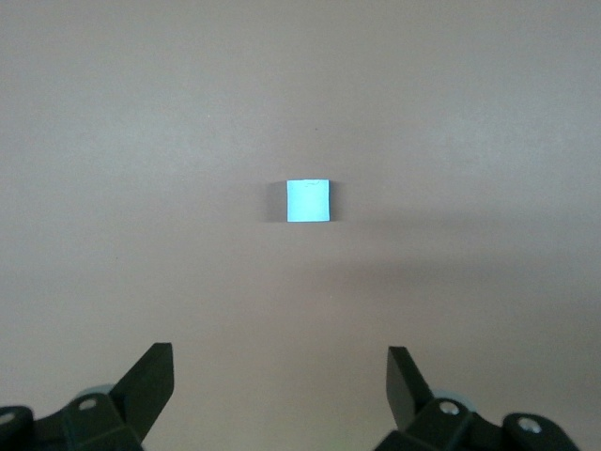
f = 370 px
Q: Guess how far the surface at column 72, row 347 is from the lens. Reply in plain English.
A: Looking through the camera, the surface at column 72, row 347 is about 60.0 centimetres away.
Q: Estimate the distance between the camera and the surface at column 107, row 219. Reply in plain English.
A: Looking through the camera, the surface at column 107, row 219 is about 57.5 centimetres away.
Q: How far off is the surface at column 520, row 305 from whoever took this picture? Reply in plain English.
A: Looking through the camera, the surface at column 520, row 305 is about 61.8 centimetres away.
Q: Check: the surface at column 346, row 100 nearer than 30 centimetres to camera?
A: no
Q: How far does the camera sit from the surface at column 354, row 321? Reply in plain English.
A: The depth at the surface at column 354, row 321 is 61.2 centimetres.
